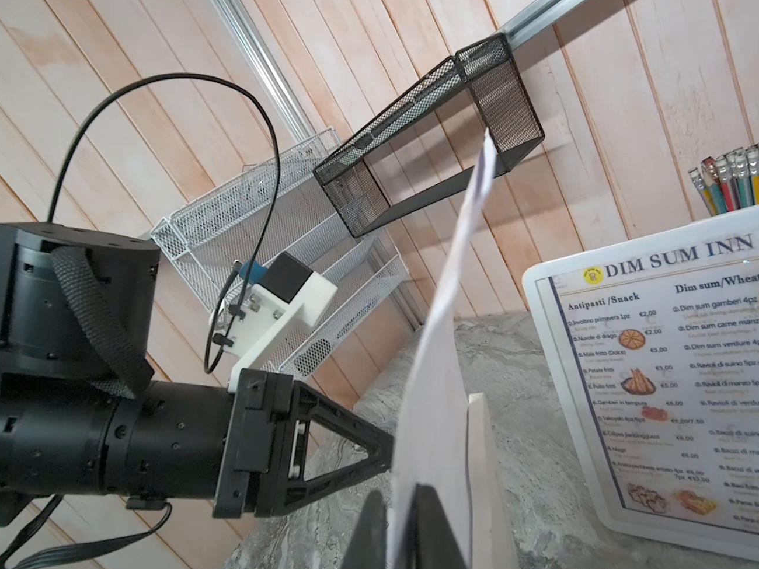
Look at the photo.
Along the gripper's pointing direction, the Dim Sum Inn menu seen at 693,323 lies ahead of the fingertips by 6.0 inches.
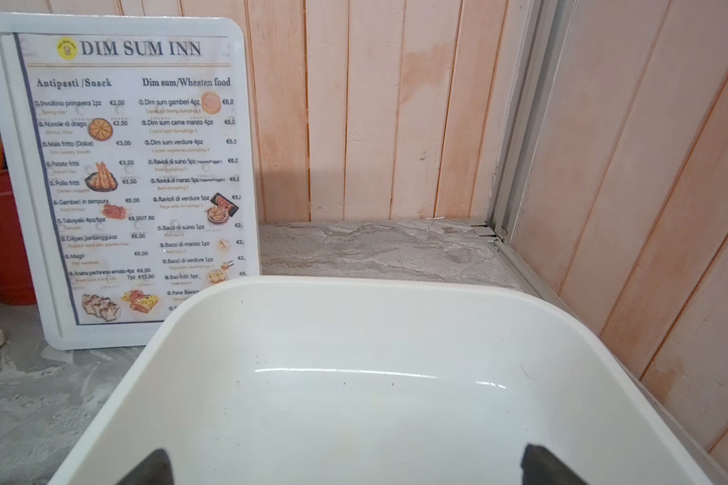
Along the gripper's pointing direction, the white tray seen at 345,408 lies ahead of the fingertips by 4.5 inches.
